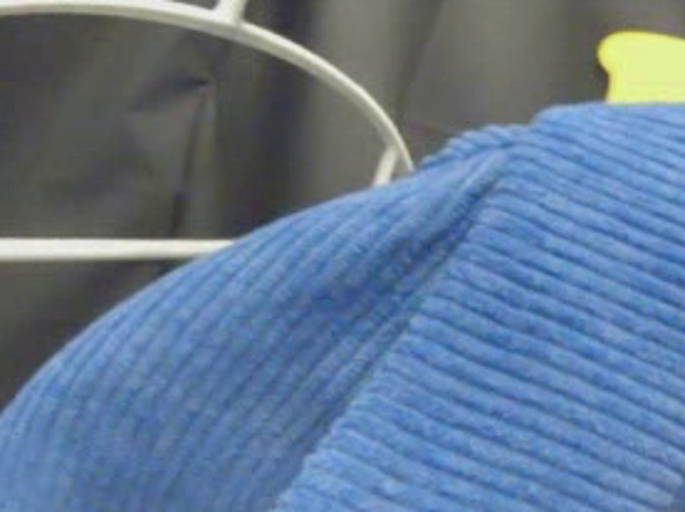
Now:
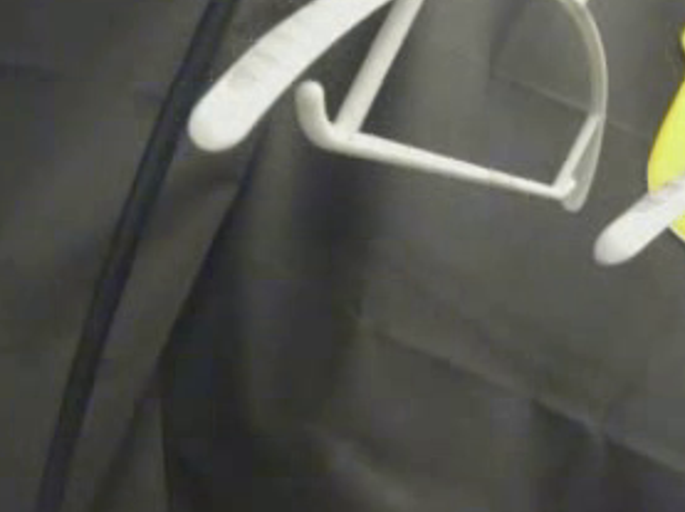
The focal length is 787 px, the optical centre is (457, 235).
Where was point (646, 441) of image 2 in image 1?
hidden
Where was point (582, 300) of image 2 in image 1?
hidden
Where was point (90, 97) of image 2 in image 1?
out of view
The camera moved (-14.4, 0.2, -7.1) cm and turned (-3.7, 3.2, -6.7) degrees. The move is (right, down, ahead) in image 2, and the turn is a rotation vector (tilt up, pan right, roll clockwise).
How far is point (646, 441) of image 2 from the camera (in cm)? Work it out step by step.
Match in image 1: hidden, so can't triangulate
Estimated depth ≈ 82.9 cm
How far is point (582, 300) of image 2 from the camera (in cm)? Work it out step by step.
Match in image 1: hidden, so can't triangulate
Estimated depth ≈ 87.4 cm
